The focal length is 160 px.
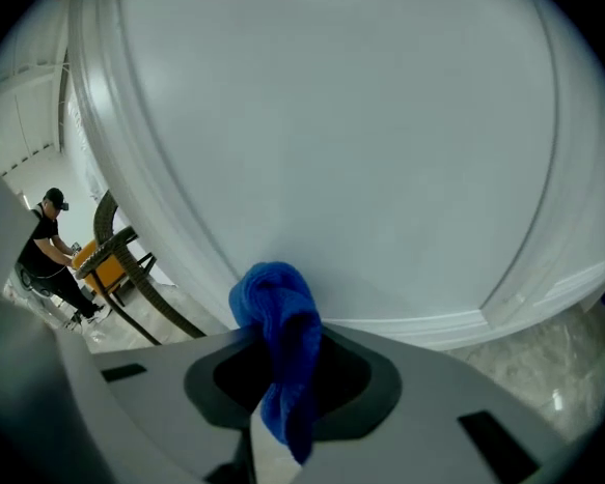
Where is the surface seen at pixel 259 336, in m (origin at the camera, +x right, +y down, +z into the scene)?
(-0.022, 0.050, 0.074)

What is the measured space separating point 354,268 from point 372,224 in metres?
0.03

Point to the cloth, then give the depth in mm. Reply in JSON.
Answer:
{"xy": [279, 317], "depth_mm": 78}

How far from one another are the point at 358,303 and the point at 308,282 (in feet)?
0.12

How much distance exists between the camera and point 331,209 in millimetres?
62

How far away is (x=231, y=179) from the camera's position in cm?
6.3

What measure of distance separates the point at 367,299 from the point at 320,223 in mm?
60

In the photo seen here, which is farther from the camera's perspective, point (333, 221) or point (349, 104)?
point (333, 221)

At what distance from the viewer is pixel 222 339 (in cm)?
6.7

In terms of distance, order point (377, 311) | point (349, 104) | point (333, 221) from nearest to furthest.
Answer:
point (349, 104) < point (333, 221) < point (377, 311)

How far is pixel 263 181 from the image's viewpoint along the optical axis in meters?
0.06

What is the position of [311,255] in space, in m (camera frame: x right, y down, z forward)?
(0.005, 0.007, 0.080)

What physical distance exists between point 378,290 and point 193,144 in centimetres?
12.1

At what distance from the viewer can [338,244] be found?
72 mm

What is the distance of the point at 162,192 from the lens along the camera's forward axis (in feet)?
0.24

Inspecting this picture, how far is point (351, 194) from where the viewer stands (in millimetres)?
57

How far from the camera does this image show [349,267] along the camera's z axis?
7.9 cm

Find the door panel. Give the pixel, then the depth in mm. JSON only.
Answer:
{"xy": [357, 141], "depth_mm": 45}

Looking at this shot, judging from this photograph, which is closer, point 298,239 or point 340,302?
point 298,239
